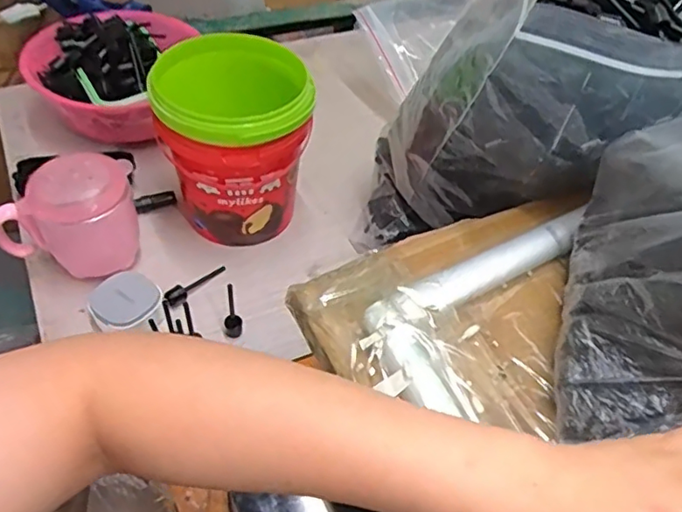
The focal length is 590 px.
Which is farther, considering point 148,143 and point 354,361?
point 148,143

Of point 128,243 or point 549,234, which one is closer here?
point 549,234

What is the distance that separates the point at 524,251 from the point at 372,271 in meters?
0.101

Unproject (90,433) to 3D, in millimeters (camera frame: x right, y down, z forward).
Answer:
(-100, 71, 235)

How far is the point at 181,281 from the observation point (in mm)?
529

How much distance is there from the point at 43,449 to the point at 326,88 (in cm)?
64.1

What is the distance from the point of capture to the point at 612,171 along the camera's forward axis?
356 mm

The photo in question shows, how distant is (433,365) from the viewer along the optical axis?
32.6 centimetres

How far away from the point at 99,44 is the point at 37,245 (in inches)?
9.05

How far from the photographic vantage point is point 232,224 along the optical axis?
0.547 m

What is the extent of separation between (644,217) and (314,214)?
34.9 centimetres

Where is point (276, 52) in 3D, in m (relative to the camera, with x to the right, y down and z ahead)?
(-0.056, -0.177, 0.524)

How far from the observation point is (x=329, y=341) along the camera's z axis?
355 millimetres

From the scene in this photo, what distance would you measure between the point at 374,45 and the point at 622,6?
0.318 meters

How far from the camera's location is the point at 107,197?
0.479 metres

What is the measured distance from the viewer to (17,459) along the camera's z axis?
0.725 ft

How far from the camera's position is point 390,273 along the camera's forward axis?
38.6 cm

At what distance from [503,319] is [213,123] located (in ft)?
0.870

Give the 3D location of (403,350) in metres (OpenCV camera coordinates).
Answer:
(0.035, 0.053, 0.329)

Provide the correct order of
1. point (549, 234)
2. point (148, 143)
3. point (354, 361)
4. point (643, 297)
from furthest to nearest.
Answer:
1. point (148, 143)
2. point (549, 234)
3. point (354, 361)
4. point (643, 297)

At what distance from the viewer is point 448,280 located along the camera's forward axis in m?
0.367

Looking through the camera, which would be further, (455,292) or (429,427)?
(455,292)

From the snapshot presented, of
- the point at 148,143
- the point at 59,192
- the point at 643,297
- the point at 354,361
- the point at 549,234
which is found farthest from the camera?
the point at 148,143
